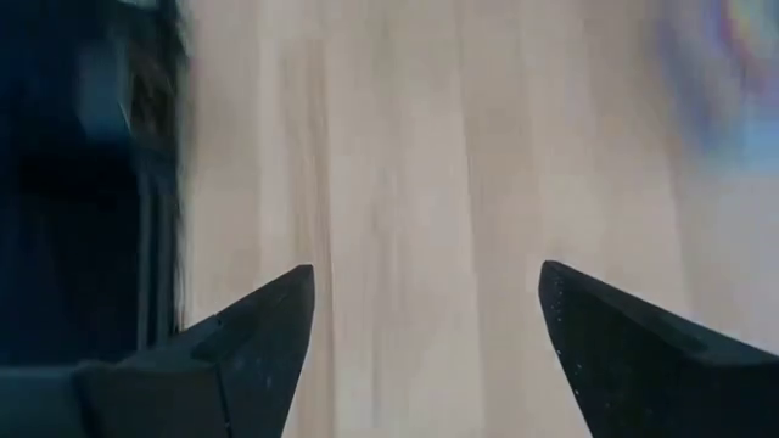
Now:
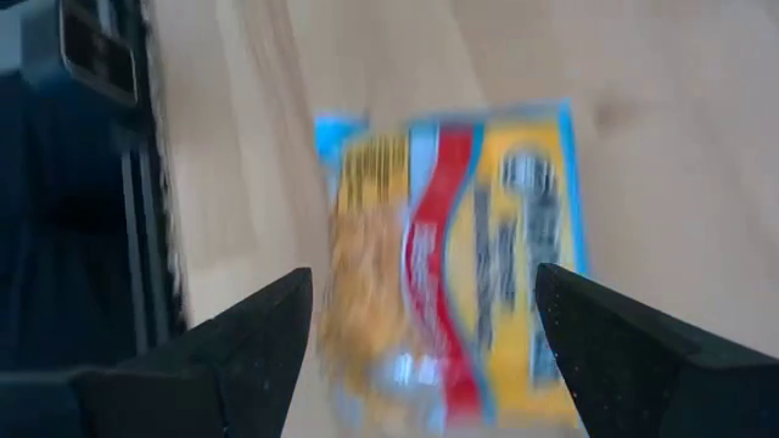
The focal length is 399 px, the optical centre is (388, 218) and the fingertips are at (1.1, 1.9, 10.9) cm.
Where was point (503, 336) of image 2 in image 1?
out of view
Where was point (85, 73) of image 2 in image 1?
[137, 123]
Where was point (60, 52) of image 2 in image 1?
[120, 106]
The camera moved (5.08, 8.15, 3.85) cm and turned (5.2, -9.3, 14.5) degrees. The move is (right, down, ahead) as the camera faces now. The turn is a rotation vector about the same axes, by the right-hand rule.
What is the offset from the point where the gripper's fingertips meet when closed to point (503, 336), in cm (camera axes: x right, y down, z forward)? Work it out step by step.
In image 1: out of view, so can't triangulate
Depth ≈ 15.4 cm
Right of the camera = (x - centre x) · depth / focal length = (503 - 388) · 15.4 / 399 = 4.4 cm
Down from the camera = (y - centre y) · depth / focal length = (336 - 218) · 15.4 / 399 = 4.6 cm
From the fingertips = (right, down, depth) - fingertips = (4.4, 4.6, 15.4) - (1.1, 1.9, 10.9) = (3.3, 2.7, 4.5) cm
Between the fingers? no
